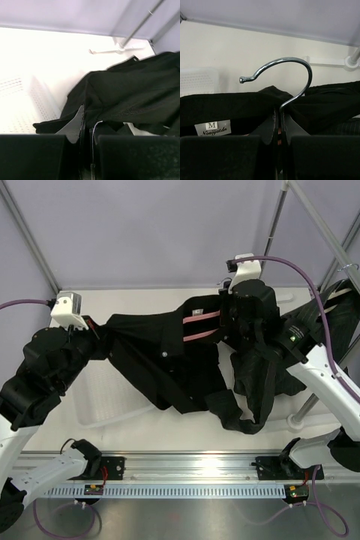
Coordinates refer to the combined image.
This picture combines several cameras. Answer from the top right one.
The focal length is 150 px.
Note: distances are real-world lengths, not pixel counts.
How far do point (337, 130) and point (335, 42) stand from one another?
383mm

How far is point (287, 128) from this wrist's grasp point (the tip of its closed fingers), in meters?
0.059

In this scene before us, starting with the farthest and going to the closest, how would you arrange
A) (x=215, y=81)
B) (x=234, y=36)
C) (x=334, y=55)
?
1. (x=234, y=36)
2. (x=334, y=55)
3. (x=215, y=81)

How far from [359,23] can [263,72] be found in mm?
413

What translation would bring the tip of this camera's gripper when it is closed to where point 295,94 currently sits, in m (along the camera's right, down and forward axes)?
(0.088, -0.005, 0.407)

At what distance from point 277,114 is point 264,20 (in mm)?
634

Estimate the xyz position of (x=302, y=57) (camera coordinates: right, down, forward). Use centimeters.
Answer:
(13.9, -13.5, 61.3)

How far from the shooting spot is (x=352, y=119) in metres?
0.475

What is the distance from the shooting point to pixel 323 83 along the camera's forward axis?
556 millimetres

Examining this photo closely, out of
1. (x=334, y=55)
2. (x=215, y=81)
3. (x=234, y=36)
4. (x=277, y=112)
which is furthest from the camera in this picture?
(x=234, y=36)

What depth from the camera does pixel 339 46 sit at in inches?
24.15

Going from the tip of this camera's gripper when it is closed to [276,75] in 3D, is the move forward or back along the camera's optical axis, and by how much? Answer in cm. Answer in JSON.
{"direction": "forward", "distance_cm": 44.8}

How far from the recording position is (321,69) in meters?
0.582

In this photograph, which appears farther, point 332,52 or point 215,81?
point 332,52

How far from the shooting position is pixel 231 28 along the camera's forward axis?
731 millimetres

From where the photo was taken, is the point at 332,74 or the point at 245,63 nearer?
the point at 332,74

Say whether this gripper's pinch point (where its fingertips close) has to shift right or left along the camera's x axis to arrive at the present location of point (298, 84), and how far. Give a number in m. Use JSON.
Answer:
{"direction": "right", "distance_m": 0.101}

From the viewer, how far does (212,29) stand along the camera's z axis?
743 mm

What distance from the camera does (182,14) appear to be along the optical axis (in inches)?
31.14

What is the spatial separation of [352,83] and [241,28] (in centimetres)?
56.1

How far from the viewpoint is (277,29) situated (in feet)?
2.239

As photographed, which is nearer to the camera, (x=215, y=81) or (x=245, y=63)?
(x=215, y=81)

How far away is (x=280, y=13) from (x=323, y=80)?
32.6cm

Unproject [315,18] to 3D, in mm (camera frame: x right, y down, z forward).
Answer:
(179, -282, 570)

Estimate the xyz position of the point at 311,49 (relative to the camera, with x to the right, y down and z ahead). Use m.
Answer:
(0.178, -0.176, 0.626)

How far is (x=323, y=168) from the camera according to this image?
2.9 centimetres

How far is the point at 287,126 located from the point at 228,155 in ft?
0.212
